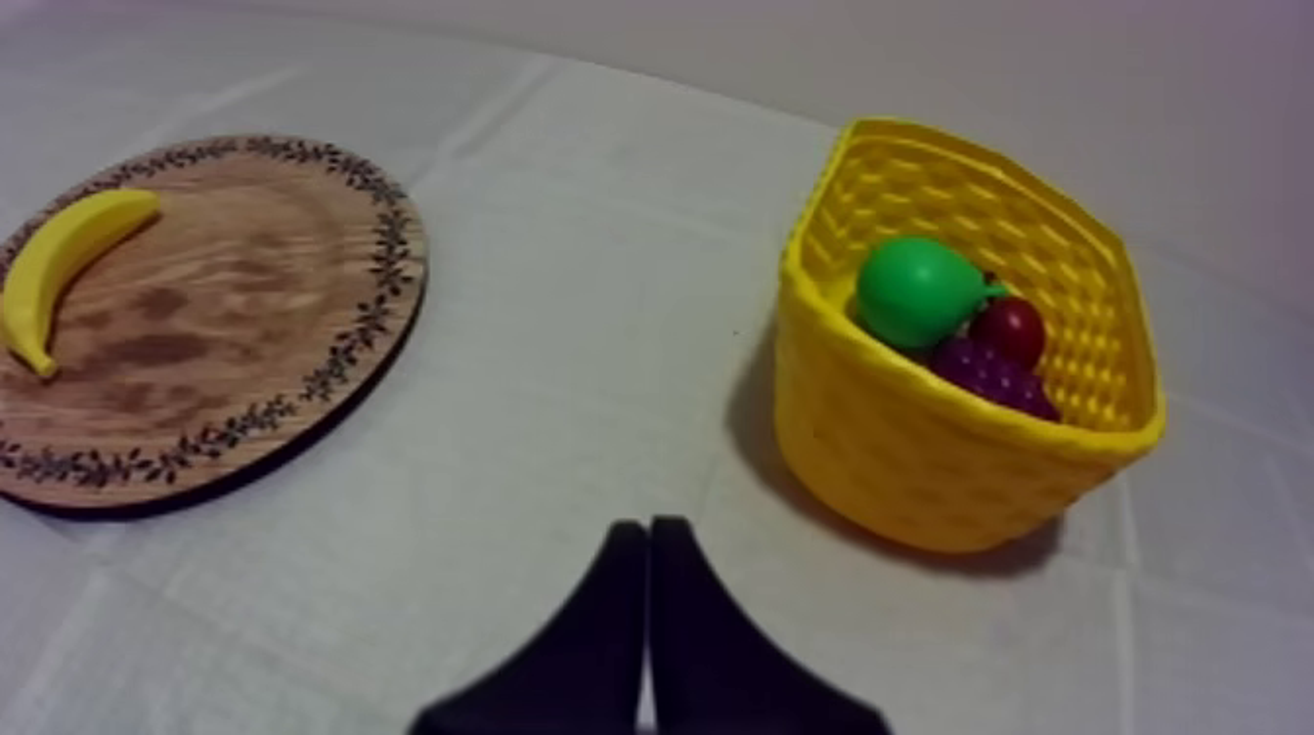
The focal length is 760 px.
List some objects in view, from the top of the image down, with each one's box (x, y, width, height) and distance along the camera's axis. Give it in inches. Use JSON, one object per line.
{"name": "yellow basket", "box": [774, 119, 391, 432], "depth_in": 11.0}
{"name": "round wooden board", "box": [0, 137, 426, 373], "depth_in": 14.6}
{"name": "yellow banana", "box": [0, 190, 158, 189], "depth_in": 13.1}
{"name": "green toy pear", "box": [856, 237, 151, 113], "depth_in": 15.3}
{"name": "red toy apple", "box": [968, 297, 78, 72], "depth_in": 15.7}
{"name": "purple grape bunch", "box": [931, 336, 129, 86], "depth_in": 14.0}

